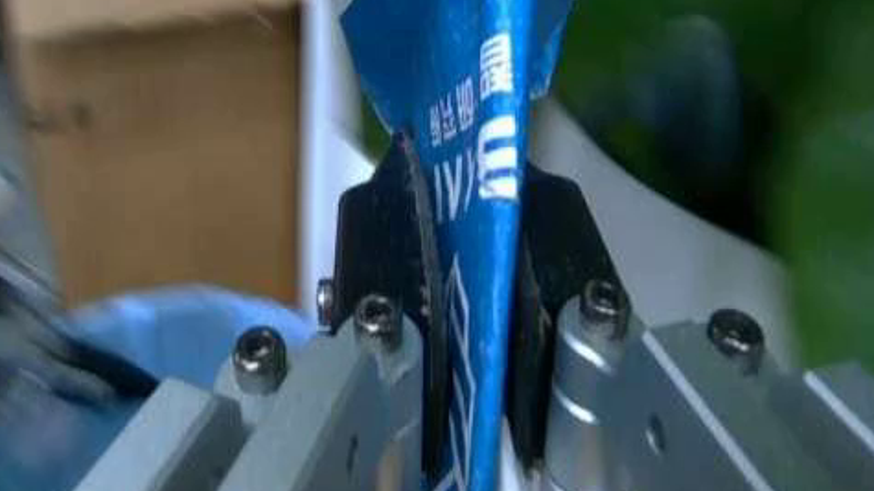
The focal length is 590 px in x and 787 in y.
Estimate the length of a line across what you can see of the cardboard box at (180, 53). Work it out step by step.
Actual size: about 33.8 cm
Edge pixels: (11, 56), (296, 52)
Size in pixels = sqrt((296 - 11)^2 + (56 - 52)^2) = 285 px
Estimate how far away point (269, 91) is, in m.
0.826
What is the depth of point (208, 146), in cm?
79.8
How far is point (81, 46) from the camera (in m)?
0.678
